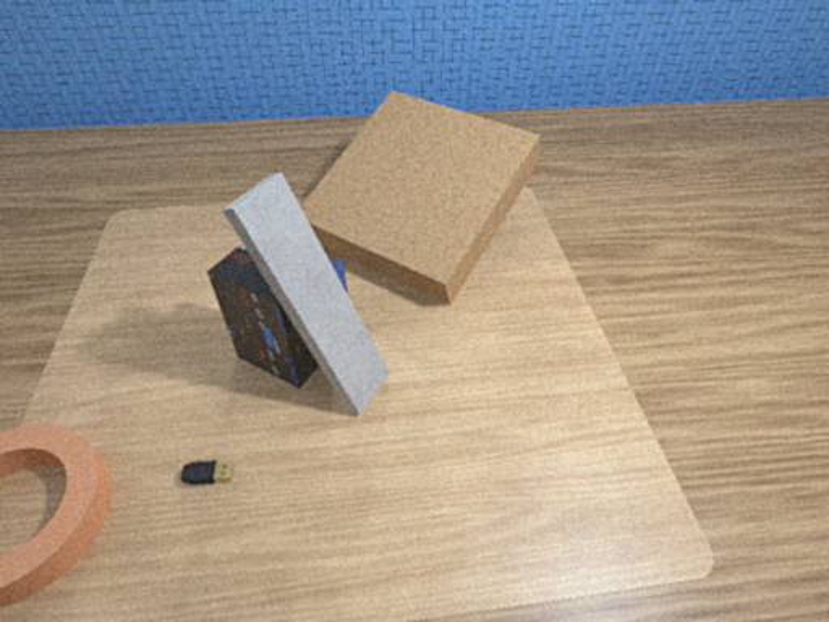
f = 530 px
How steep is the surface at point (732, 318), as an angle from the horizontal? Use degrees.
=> 0
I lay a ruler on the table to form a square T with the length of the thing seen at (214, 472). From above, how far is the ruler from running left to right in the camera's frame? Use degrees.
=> 86
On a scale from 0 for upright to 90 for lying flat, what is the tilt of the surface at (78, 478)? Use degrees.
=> 90
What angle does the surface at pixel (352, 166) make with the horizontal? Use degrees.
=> 20
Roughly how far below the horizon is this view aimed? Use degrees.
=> 47
